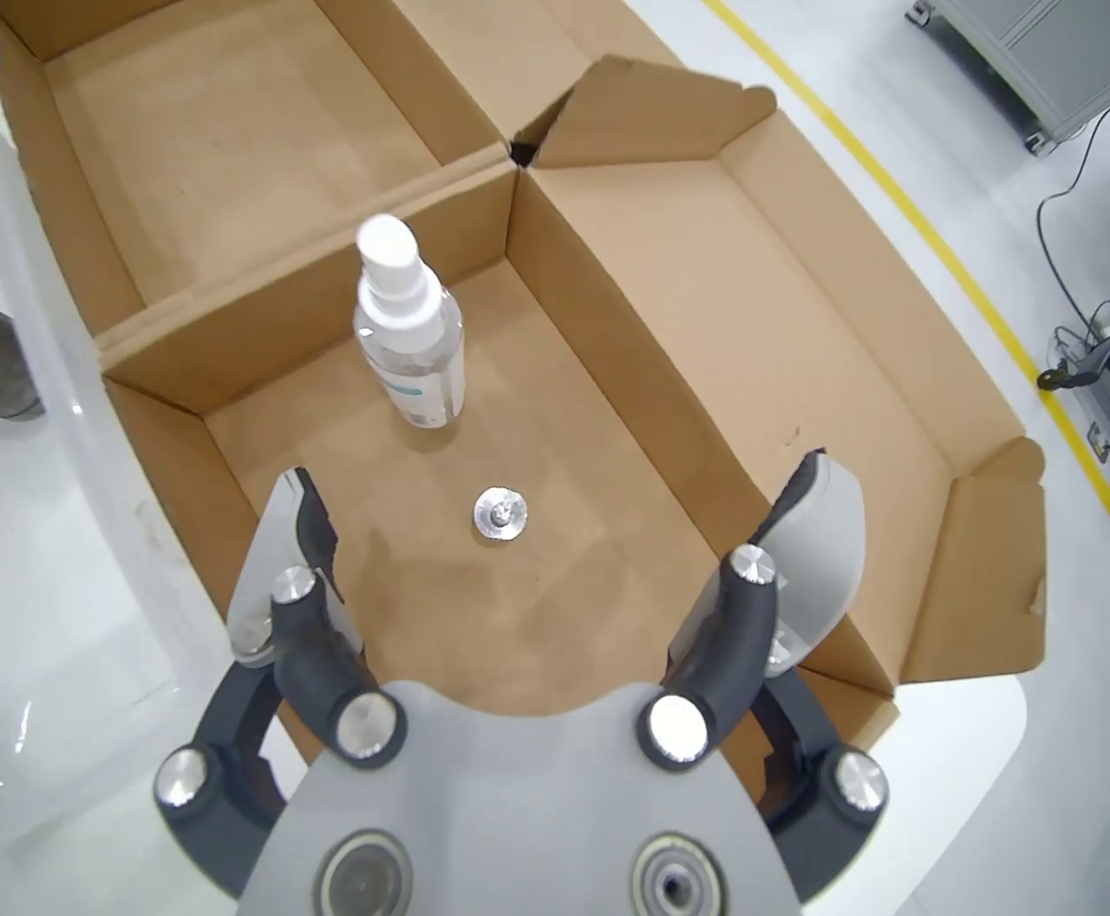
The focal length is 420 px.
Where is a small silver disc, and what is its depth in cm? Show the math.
Position in the image: (500, 515)
Edge pixels: (473, 514), (527, 514)
Size in pixels = 527 - 473 = 54 px
Real size ≈ 3.1 cm
Distance from the camera = focal length × real size / size in pixels = 420 × 3.1 / 54 = 24.1 cm
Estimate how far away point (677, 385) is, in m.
0.203
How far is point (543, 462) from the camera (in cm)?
24.6
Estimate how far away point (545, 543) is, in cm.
23.6
